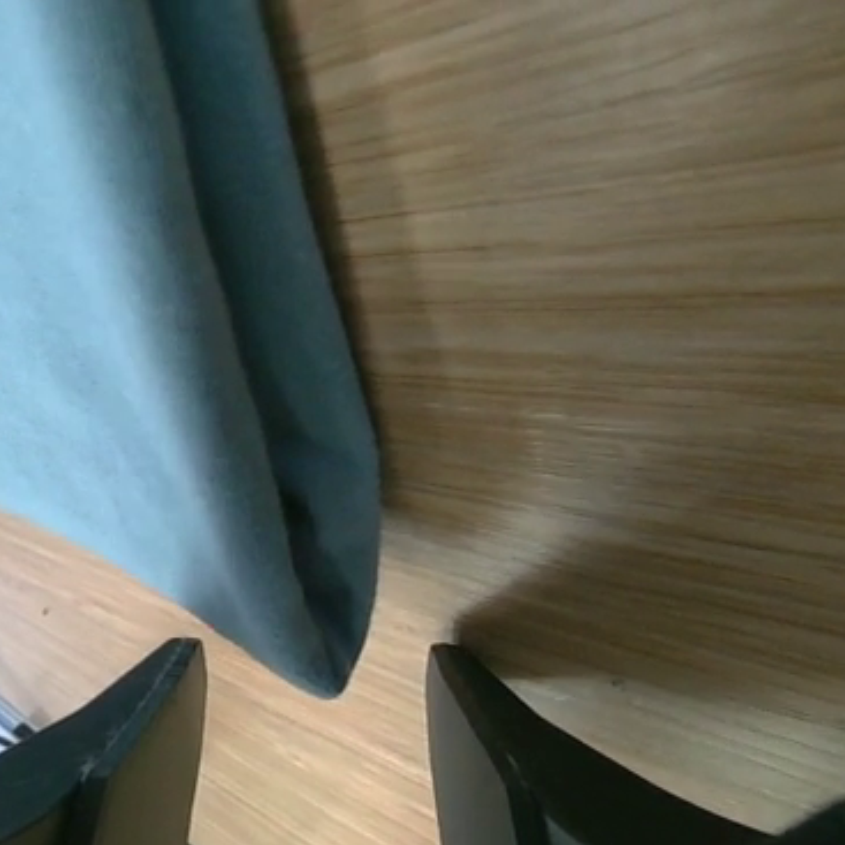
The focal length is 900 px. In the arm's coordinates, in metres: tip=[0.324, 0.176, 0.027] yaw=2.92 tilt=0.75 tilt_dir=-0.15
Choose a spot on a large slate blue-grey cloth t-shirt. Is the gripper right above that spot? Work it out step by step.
Large slate blue-grey cloth t-shirt: pixel (10, 222)
Where the gripper would land: (376, 598)
Offset right in the picture: about -0.054 m
Offset up in the picture: about 0.059 m
Picture right, in the arm's axes = (cos(yaw), sin(yaw)) = (cos(2.92), sin(2.92)) = (-0.976, 0.220)
Picture up, in the arm's axes = (-sin(yaw), cos(yaw)) = (-0.220, -0.976)
Move = offset right * picture right + offset up * picture up = -0.054 * (-0.976, 0.220) + 0.059 * (-0.220, -0.976) = (0.040, -0.069) m
Target = tip + move = (0.324, 0.176) + (0.040, -0.069) = (0.364, 0.107) m
Distance to move = sqrt(0.040^2 + (-0.069)^2) = 0.080 m
Lined up (within 0.02 m)? 0.080 >= 0.02, so no
